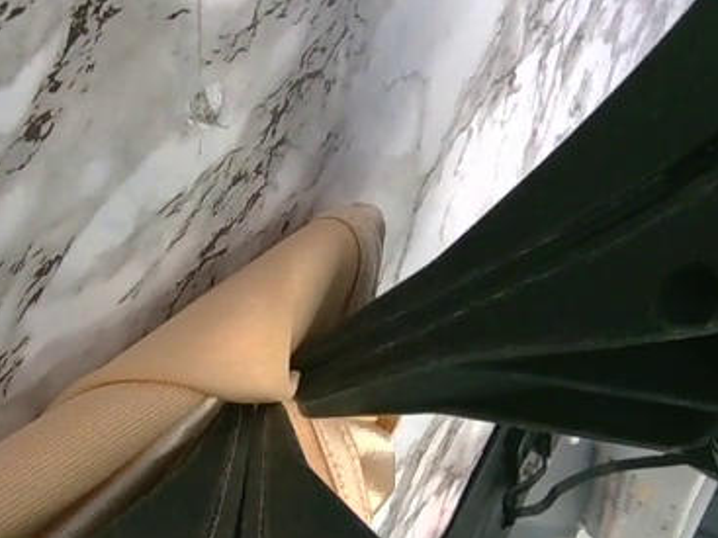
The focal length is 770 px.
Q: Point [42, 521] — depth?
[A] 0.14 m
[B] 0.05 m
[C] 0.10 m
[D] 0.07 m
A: C
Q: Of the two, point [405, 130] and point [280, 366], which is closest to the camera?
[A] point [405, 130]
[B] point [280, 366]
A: B
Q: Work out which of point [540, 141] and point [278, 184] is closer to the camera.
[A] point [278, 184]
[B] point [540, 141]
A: A
